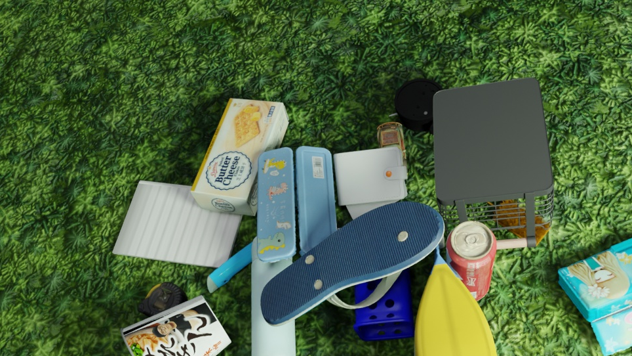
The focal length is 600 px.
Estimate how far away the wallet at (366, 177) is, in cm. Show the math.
Opposite edges: (354, 151), (354, 219)
True size ≈ 11.2 cm
Size in pixels = 219 − 151 = 68 px
Depth = focal length × true size / size in pixels = 600 × 11.2 / 68 = 98.8 cm
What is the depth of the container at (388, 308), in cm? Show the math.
Opposite edges: (406, 269), (406, 338)
True size ≈ 10.3 cm
Size in pixels = 338 − 269 = 69 px
Depth = focal length × true size / size in pixels = 600 × 10.3 / 69 = 89.6 cm
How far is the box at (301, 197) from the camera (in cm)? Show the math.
Opposite edges: (301, 146), (301, 255)
True size ≈ 17.1 cm
Size in pixels = 255 − 146 = 109 px
Depth = focal length × true size / size in pixels = 600 × 17.1 / 109 = 94.1 cm
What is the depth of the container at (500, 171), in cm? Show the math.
Opposite edges: (510, 79), (510, 246)
True size ≈ 25.5 cm
Size in pixels = 246 − 79 = 167 px
Depth = focal length × true size / size in pixels = 600 × 25.5 / 167 = 91.6 cm
